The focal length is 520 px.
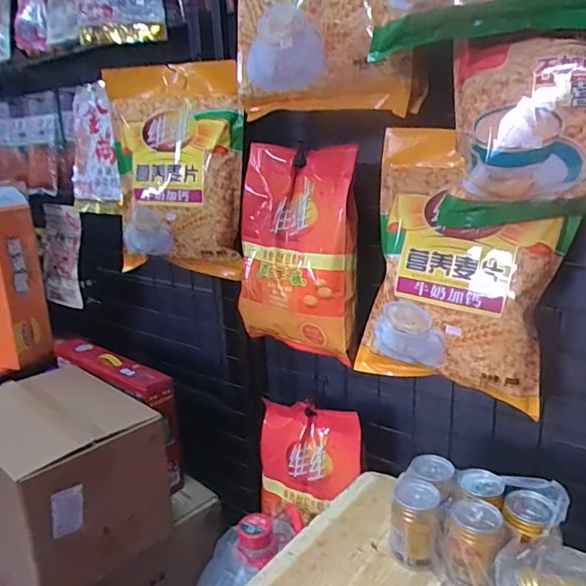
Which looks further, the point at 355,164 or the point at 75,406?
the point at 75,406

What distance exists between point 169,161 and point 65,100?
1.656ft

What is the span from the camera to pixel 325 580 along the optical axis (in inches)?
25.79

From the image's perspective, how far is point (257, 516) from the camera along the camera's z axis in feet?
3.12

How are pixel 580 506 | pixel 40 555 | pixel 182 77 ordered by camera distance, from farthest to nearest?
pixel 182 77 → pixel 40 555 → pixel 580 506

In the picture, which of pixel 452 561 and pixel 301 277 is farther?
pixel 301 277

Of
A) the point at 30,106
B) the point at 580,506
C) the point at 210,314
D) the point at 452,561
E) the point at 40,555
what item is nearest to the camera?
the point at 452,561

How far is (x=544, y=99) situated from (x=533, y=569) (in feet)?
1.68

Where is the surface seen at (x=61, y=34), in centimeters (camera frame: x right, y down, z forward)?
(-50.6, -56.5, 113.0)

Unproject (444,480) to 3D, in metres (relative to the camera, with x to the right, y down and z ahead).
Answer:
(0.206, 0.255, 0.703)

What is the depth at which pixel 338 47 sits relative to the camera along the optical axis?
712 mm

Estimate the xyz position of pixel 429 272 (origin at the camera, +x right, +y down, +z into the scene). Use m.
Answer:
(0.195, -0.030, 0.737)

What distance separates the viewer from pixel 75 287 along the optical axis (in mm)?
1336

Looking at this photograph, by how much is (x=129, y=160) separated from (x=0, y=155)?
894 mm

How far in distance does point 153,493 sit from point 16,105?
1.14 m

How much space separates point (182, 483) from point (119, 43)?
935 millimetres

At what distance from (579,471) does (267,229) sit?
2.033 feet

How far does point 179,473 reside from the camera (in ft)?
3.78

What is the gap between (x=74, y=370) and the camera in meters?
1.23

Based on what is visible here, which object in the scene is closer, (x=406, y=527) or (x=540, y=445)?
(x=406, y=527)

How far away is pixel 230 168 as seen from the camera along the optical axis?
93.5 cm

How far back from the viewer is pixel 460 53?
632 mm

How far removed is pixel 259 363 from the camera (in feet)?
3.68
